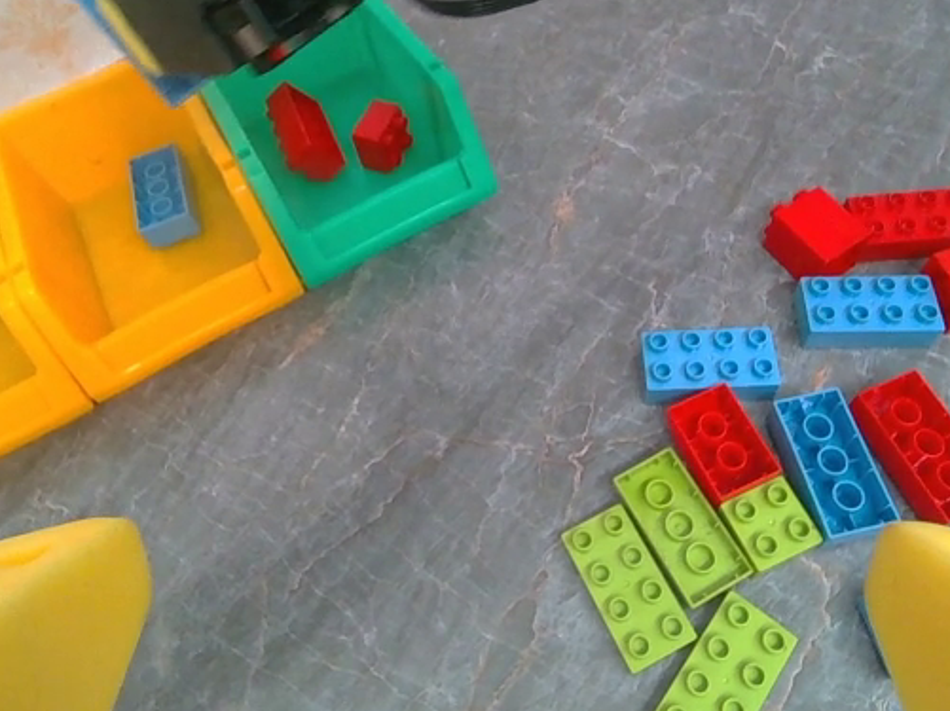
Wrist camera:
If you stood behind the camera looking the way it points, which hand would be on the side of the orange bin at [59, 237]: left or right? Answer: Left
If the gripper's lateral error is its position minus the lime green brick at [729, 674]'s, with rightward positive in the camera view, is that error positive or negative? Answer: Negative
